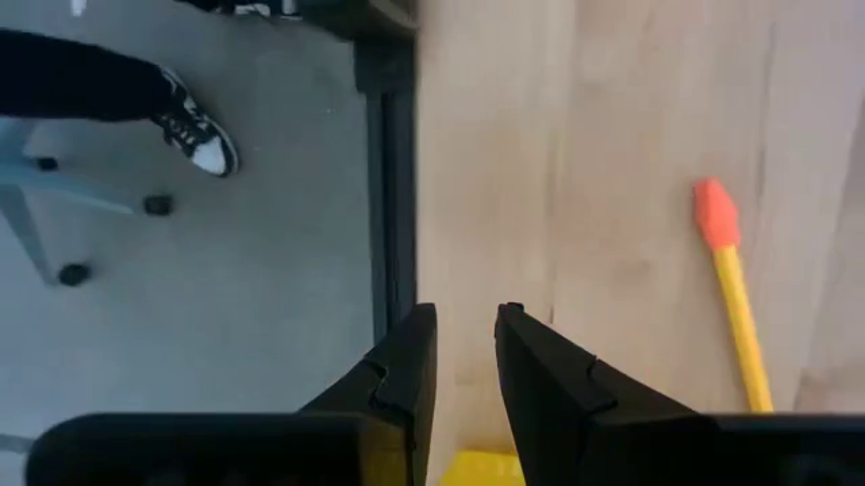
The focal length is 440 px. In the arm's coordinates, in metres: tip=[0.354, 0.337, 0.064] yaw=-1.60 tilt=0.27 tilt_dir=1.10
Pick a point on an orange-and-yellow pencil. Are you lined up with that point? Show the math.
Orange-and-yellow pencil: pixel (717, 208)
Spot straight below the gripper: (498, 252)
Gap right in the image ≈ 0.076 m
Gap up in the image ≈ 0.020 m
Image right, in the arm's axes = (cos(yaw), sin(yaw)) = (cos(-1.60), sin(-1.60)) = (-0.029, -1.000)
Image up, in the arm's axes = (-sin(yaw), cos(yaw)) = (1.000, -0.029)
Move = gap right · image right + gap up · image up = 0.076 · (-0.029, -1.000) + 0.020 · (1.000, -0.029) = (0.018, -0.077) m
Target = tip + move = (0.354, 0.337) + (0.018, -0.077) = (0.372, 0.260) m
Distance to move = √(0.018² + (-0.077)²) = 0.079 m
Lined up (within 0.02 m)? 0.079 ≥ 0.02, so no
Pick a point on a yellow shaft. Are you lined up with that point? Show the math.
Yellow shaft: pixel (727, 263)
Spot straight below the gripper: (498, 252)
Gap right in the image ≈ 0.083 m
Gap up in the image ≈ 0.000 m
Image right, in the arm's axes = (cos(yaw), sin(yaw)) = (cos(-1.60), sin(-1.60)) = (-0.029, -1.000)
Image up, in the arm's axes = (-sin(yaw), cos(yaw)) = (1.000, -0.029)
Move = gap right · image right + gap up · image up = 0.083 · (-0.029, -1.000) + 0.000 · (1.000, -0.029) = (-0.002, -0.083) m
Target = tip + move = (0.354, 0.337) + (-0.002, -0.083) = (0.352, 0.254) m
Distance to move = √((-0.002)² + (-0.083)²) = 0.083 m
Lined up (within 0.02 m)? 0.083 ≥ 0.02, so no
